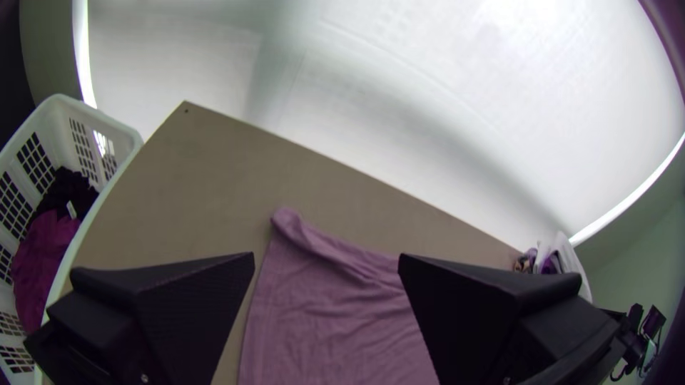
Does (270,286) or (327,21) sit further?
(327,21)

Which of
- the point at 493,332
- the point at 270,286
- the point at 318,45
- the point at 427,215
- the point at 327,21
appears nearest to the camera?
the point at 493,332

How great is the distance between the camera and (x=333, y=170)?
1.445 feet

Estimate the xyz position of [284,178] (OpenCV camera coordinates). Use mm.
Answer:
(-65, -30, 388)

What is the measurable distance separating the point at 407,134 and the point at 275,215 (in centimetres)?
31.0

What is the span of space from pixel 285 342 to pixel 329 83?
0.411m

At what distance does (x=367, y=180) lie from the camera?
1.513 ft

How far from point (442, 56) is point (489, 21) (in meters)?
0.114

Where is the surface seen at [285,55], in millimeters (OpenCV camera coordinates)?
(-68, -244, 369)

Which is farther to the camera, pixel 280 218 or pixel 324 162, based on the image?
pixel 324 162

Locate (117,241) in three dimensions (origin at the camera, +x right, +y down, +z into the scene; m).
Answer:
(-0.269, 0.057, 0.230)

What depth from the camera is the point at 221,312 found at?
0.244 ft

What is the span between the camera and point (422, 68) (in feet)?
1.159

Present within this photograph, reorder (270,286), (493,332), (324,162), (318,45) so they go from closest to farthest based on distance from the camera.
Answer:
(493,332) → (270,286) → (318,45) → (324,162)

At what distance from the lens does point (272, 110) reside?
46.7 cm

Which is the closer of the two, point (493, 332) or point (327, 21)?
point (493, 332)

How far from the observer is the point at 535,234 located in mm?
686

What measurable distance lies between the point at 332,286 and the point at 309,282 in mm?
33

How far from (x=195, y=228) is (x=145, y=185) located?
105mm

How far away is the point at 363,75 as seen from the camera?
38.7 centimetres

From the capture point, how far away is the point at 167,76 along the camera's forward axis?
15.77 inches

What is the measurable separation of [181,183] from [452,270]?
1.145ft

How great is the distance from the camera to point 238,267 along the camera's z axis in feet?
0.292
